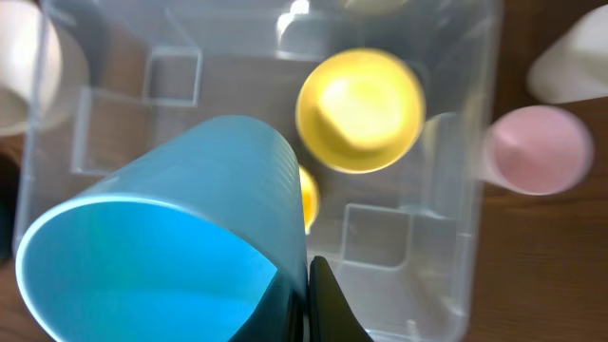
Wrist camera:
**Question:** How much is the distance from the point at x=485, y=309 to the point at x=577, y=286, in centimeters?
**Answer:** 9.4cm

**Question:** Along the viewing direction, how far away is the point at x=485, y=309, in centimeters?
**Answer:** 33.8cm

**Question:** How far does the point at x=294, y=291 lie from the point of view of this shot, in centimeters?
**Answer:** 7.5cm

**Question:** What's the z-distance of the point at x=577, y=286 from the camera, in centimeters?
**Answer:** 32.4cm

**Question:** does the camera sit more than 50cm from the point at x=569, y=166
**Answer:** No

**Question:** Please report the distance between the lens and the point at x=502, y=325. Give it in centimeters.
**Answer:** 33.5cm

